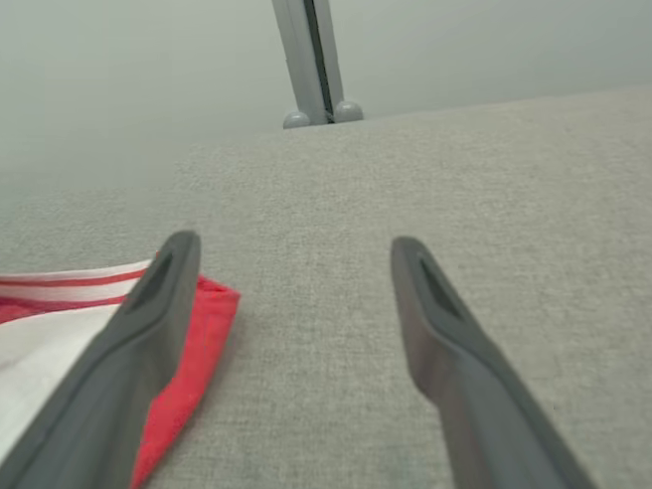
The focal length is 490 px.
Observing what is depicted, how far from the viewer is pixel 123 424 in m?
0.069

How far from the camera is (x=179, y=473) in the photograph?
16.2 cm

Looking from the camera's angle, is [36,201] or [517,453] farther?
[36,201]

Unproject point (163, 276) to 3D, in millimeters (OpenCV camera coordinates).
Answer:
(-31, 6, 91)

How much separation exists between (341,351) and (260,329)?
3.7 cm

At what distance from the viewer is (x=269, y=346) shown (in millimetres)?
196

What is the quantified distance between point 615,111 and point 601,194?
103 millimetres

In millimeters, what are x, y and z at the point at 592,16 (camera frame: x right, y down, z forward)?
(302, -260, 551)

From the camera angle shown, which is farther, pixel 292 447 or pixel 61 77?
pixel 61 77

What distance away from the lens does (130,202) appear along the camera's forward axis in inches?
12.18

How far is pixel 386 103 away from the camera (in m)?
0.648

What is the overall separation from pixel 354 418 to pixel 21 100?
0.740m

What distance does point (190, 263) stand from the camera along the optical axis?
0.314 feet

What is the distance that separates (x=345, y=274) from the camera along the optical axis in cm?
21.9

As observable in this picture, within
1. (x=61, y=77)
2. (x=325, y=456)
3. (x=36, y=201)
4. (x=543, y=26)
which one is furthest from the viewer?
(x=61, y=77)

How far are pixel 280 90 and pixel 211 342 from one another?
516 mm

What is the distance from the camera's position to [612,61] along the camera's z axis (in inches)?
22.84

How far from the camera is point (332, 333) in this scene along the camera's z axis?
0.641 feet

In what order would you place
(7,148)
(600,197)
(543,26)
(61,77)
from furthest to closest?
1. (7,148)
2. (61,77)
3. (543,26)
4. (600,197)

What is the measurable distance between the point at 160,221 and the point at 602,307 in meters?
0.224

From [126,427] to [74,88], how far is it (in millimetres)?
718

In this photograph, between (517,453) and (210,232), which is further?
(210,232)

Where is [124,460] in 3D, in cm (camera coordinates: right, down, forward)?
(-2.9, 3.1, 6.9)
